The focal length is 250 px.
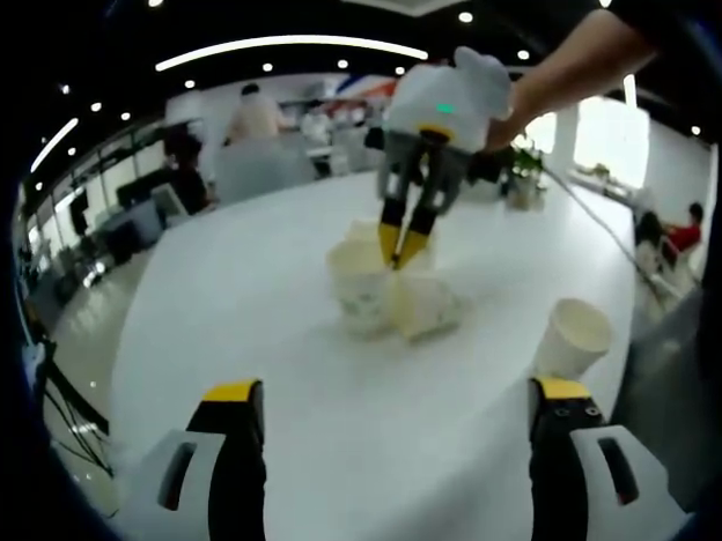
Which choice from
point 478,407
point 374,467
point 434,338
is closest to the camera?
point 374,467

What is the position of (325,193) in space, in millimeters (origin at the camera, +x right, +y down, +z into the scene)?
(-135, -284, 878)

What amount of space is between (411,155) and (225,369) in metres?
0.310

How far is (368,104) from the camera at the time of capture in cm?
432.6

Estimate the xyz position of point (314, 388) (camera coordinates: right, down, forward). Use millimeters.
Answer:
(-51, 121, 230)

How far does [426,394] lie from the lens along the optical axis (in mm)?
213

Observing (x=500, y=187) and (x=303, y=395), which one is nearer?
(x=303, y=395)

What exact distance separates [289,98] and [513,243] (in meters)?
5.033

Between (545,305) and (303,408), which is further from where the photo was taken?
(545,305)

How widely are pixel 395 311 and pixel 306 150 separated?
1.016 meters

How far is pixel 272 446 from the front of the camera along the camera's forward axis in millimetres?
174

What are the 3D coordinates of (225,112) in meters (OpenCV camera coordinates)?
(-2.608, -2.881, 3.327)

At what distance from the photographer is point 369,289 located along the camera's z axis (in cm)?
23.8

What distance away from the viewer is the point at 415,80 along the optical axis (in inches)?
5.14

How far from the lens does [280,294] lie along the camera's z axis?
0.372m

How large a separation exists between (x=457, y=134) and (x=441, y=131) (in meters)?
0.013

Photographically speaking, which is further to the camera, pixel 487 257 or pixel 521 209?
pixel 521 209

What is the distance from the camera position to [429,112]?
0.130 meters

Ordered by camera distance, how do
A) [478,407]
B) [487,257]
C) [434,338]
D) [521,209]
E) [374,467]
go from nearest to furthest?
[374,467] → [478,407] → [434,338] → [487,257] → [521,209]

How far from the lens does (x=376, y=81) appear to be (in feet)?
13.690

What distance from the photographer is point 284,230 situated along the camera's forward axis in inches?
23.48

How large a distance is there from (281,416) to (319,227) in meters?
0.464

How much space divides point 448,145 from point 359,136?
2.723 meters
